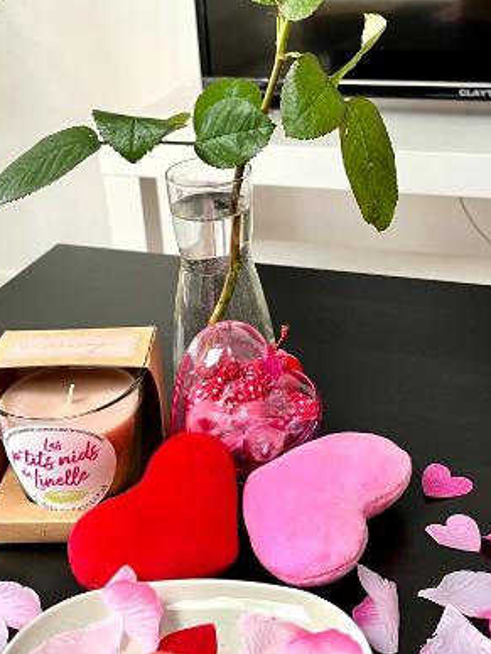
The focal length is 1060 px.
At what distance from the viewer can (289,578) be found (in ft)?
2.34

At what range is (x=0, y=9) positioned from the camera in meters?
2.31

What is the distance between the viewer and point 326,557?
0.71 m

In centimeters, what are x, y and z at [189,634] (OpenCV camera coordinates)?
(-3, 19, 66)

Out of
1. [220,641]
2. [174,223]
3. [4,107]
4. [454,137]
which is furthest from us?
[4,107]

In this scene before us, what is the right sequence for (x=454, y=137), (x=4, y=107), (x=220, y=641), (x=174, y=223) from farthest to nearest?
(x=4, y=107) > (x=454, y=137) > (x=174, y=223) > (x=220, y=641)

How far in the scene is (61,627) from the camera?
680mm

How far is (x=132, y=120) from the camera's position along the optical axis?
2.21 feet

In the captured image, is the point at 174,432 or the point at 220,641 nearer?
the point at 220,641

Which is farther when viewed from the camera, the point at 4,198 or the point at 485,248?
the point at 485,248

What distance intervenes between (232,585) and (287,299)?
1.56ft

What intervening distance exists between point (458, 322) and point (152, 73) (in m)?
1.39

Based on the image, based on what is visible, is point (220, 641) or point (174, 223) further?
point (174, 223)

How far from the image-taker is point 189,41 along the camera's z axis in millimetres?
2203

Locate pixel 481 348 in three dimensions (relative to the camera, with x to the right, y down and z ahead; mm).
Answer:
(223, 20, 1003)

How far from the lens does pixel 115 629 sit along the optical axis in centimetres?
67

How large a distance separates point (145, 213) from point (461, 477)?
1337mm

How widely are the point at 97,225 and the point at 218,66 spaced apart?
1.86 feet

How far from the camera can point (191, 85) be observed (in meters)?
2.20

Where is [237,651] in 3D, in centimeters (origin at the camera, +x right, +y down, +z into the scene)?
(-1, 20, 67)

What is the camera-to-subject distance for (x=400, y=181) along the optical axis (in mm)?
1828

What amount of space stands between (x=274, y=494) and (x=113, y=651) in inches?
6.4

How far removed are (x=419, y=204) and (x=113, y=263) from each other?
110 centimetres
